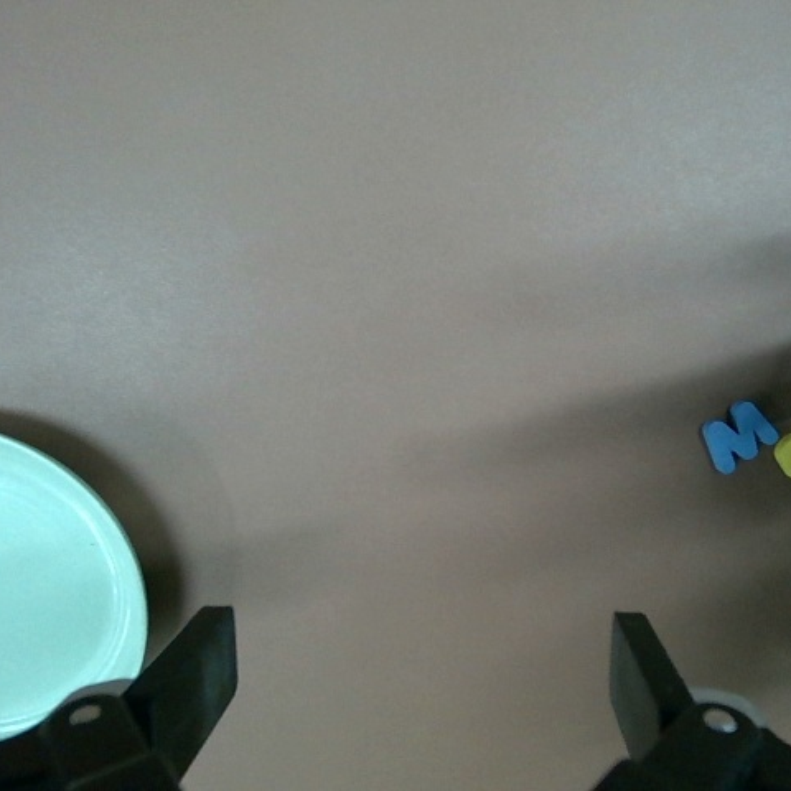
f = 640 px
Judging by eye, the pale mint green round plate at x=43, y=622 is 34.3 centimetres from the camera.
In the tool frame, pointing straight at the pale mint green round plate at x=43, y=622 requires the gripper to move down.
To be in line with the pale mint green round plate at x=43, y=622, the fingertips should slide 21.8 centimetres to the left.
